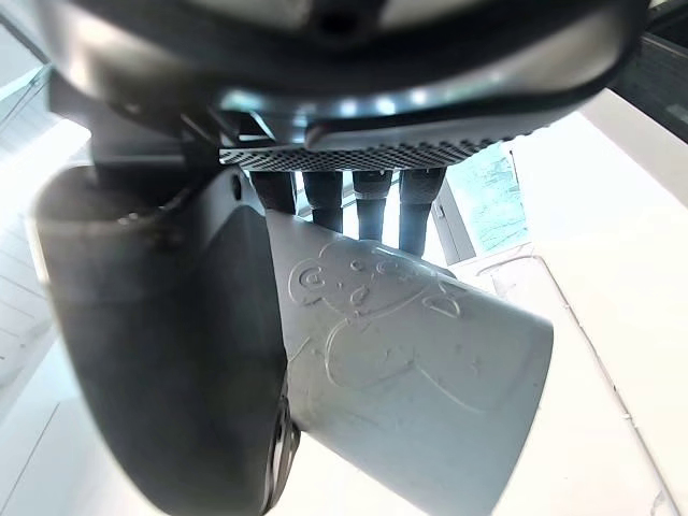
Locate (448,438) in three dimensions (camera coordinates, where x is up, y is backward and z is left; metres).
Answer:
(-0.039, -0.072, -0.022)

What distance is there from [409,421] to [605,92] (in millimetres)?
469

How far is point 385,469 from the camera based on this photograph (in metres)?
0.077

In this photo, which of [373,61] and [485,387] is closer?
[373,61]

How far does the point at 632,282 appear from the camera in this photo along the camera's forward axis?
0.420 meters

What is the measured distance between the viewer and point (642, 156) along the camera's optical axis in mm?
305

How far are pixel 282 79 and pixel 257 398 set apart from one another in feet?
0.177

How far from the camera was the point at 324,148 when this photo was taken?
0.063 meters

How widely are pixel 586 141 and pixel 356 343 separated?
463 mm

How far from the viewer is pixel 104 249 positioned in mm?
40

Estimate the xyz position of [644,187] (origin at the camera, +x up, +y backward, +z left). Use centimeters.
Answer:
(7.3, -30.9, -28.6)

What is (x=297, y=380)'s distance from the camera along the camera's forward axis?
8.2 centimetres

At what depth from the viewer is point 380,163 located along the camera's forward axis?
0.266 feet

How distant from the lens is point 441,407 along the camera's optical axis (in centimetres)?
7.4

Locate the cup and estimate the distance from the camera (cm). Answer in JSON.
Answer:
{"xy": [414, 392], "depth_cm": 7.6}

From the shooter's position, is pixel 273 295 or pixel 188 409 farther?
pixel 273 295

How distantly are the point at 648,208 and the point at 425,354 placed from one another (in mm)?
372
